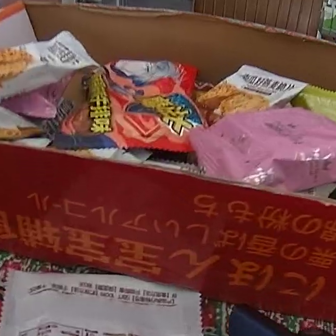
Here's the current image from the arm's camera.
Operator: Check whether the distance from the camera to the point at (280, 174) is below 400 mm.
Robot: Yes.
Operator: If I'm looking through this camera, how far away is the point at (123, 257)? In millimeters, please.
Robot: About 156 mm.
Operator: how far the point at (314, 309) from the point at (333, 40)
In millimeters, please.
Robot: About 2038 mm.
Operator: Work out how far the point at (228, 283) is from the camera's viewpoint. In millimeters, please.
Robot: About 155 mm.
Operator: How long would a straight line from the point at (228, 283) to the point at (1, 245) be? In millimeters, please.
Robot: About 107 mm.
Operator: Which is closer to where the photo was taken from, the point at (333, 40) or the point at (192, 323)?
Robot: The point at (192, 323).
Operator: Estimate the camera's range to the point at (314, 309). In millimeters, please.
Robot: About 156 mm.
